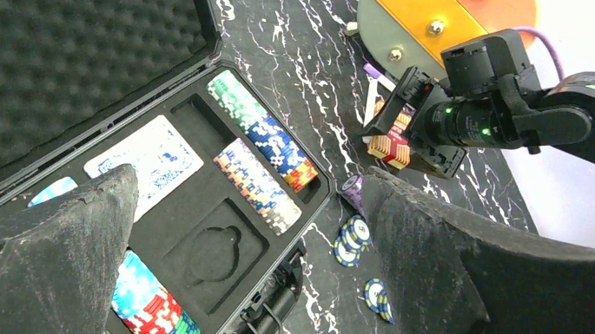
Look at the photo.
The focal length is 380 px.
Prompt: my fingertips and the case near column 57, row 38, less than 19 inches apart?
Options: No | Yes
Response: Yes

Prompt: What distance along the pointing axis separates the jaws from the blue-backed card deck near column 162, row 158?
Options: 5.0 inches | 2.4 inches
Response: 5.0 inches

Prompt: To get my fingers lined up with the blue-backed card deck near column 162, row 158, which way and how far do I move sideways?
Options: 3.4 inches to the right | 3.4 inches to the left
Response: 3.4 inches to the left

